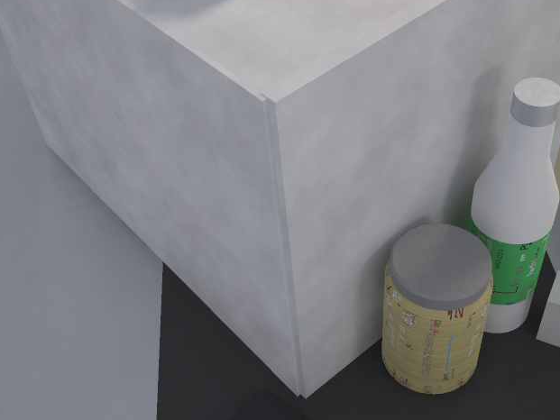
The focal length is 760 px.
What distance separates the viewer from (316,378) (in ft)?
1.985

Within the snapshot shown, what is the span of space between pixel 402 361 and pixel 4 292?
0.378m

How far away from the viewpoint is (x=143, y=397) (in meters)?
0.625

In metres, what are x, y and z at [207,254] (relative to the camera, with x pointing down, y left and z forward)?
(0.035, 0.057, 0.602)

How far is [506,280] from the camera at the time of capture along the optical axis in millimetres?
589

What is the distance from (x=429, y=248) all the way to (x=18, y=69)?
0.470m

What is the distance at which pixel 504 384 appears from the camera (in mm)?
608

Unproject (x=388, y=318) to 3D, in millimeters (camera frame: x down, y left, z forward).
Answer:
(81, -81, 570)

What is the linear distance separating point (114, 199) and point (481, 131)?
36.2 centimetres

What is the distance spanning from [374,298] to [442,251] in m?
0.078

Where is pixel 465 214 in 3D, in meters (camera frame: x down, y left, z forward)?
(0.003, -0.151, 0.623)

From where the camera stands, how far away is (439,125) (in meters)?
0.516

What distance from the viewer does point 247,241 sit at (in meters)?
0.518

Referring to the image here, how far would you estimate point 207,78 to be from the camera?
43.1cm

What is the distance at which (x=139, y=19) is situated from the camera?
0.462 m

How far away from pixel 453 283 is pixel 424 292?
21 millimetres

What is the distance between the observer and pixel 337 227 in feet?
1.640
